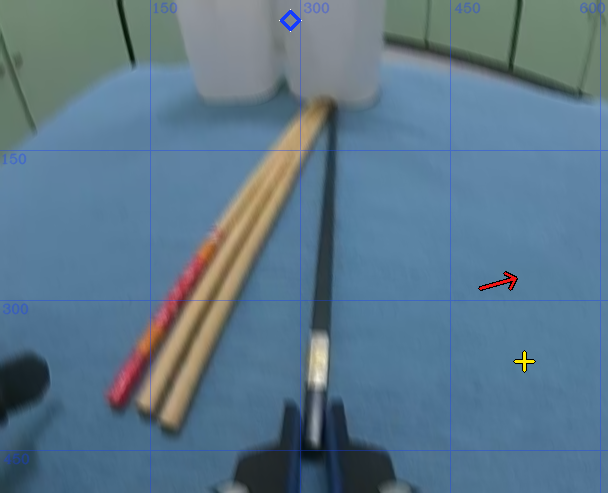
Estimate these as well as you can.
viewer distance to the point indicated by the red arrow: 163 millimeters
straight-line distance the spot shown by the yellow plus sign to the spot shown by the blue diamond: 246 millimeters
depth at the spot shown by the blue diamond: 255 millimeters
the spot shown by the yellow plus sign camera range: 133 millimeters
